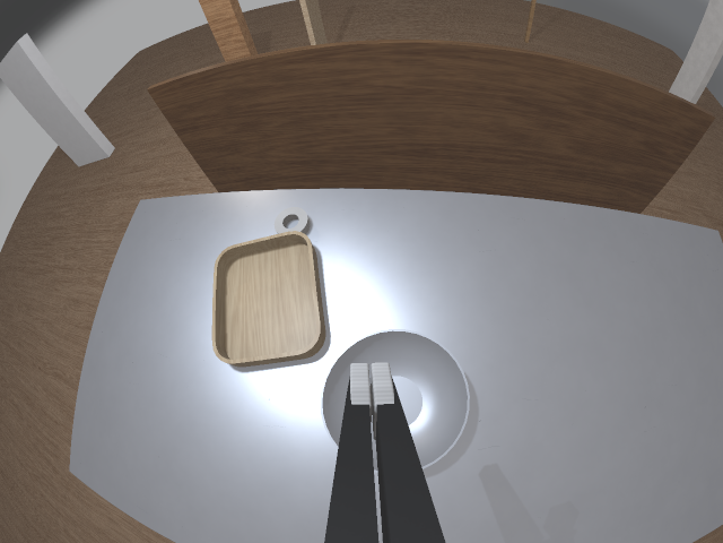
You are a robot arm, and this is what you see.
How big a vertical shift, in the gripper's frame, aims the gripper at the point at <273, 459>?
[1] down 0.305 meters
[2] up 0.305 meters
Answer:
1
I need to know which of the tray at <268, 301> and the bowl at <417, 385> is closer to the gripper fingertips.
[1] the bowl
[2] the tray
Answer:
1
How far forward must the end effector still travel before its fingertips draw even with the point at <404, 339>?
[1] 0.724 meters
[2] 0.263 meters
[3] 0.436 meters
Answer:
2
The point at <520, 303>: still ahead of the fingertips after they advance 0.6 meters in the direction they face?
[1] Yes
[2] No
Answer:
2
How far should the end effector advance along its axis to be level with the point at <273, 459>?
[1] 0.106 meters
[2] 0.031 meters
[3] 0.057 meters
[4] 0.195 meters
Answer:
4
